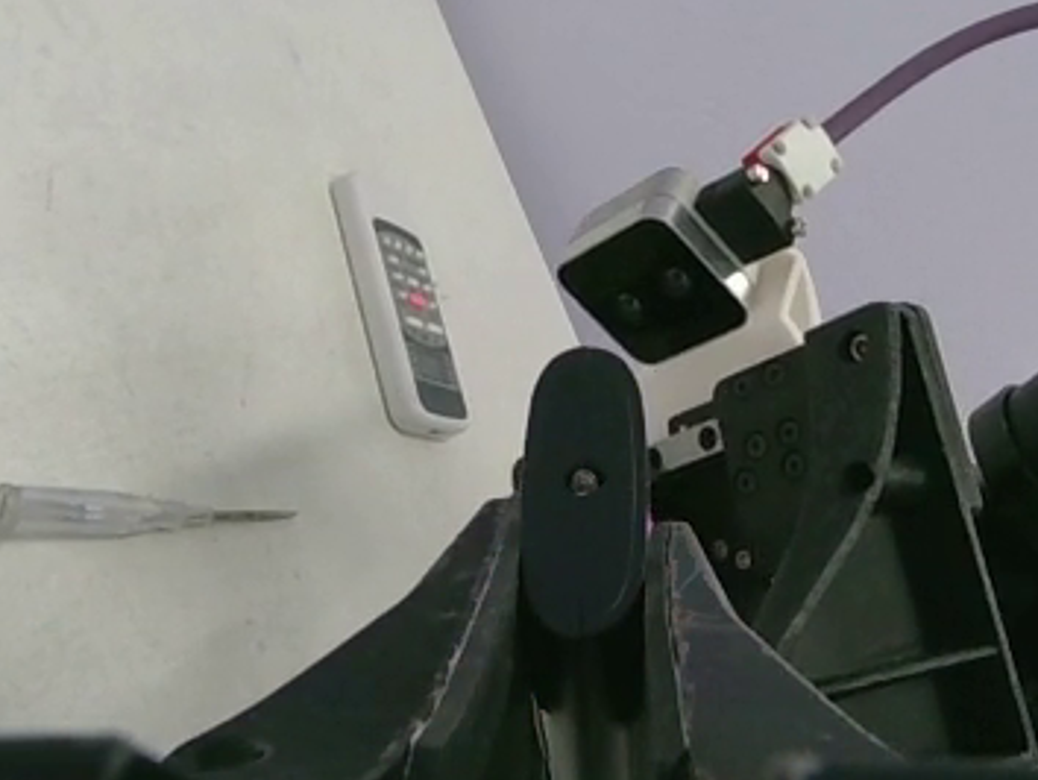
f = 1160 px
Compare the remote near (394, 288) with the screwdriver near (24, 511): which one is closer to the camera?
screwdriver
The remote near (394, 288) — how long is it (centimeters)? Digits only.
11.5
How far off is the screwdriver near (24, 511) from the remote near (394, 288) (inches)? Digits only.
10.0
